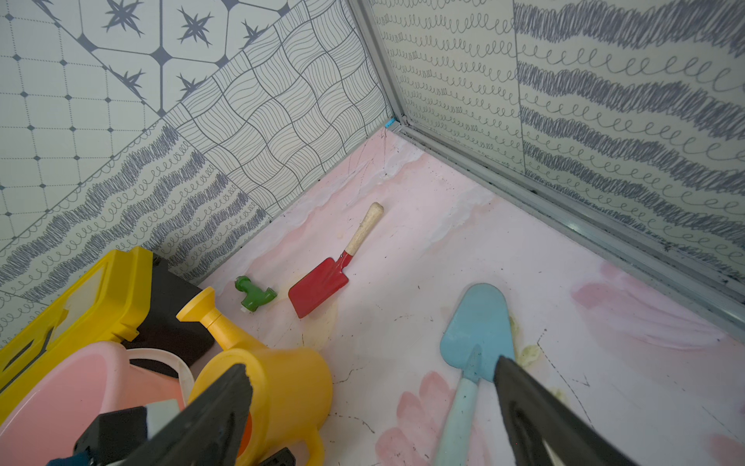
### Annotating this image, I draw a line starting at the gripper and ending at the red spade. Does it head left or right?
left

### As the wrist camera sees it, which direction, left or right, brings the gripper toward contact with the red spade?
left

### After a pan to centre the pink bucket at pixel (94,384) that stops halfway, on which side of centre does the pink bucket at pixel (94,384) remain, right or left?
left

